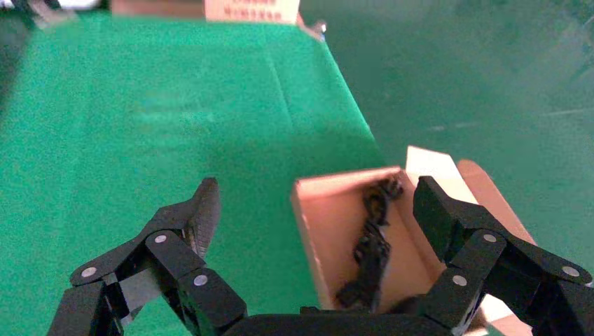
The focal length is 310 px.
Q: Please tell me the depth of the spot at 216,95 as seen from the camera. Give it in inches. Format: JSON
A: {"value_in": 21.2}
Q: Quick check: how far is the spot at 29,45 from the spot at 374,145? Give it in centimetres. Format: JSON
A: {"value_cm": 62.7}
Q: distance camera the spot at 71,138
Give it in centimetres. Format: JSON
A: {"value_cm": 44.3}
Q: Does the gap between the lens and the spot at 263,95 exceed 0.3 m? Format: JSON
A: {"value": true}
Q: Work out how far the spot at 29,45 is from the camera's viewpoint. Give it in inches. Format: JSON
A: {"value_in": 20.6}
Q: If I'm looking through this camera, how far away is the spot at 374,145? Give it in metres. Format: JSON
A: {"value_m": 0.554}
